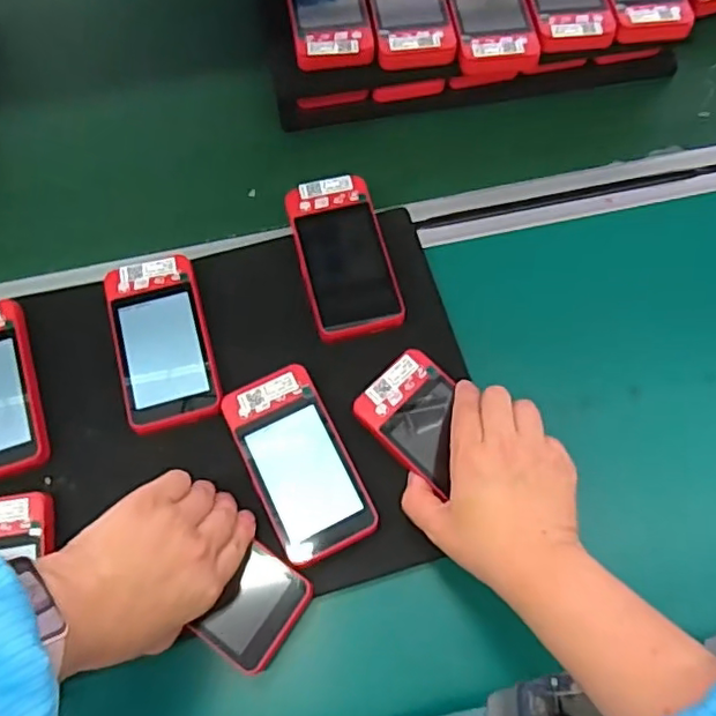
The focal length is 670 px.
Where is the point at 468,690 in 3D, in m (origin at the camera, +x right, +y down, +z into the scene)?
(0.066, 0.200, 0.422)

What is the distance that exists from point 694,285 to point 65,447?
475 millimetres

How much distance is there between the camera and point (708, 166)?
0.535m

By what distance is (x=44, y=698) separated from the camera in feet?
0.845

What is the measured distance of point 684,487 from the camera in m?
0.463

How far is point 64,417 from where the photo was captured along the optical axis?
46.1 cm

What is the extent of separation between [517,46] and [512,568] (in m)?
0.380

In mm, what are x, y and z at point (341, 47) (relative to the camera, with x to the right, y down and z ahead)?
(-13, -240, 505)

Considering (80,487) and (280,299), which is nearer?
(80,487)

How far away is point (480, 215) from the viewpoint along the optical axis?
527 millimetres

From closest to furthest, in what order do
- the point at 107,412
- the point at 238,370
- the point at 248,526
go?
the point at 248,526 < the point at 107,412 < the point at 238,370

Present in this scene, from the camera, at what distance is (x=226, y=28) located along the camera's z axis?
679 millimetres

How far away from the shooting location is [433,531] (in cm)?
40.2

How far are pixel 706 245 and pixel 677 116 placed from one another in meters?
0.122

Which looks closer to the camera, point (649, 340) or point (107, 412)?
point (107, 412)

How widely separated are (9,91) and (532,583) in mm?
599

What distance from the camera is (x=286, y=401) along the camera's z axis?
44.6 cm

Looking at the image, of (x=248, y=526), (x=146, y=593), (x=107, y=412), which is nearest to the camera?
(x=146, y=593)

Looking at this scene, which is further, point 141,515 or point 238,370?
point 238,370

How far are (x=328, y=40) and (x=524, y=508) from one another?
1.215 feet

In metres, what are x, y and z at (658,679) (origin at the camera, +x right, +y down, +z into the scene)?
(0.131, 0.140, 0.307)

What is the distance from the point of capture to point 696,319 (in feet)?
1.678
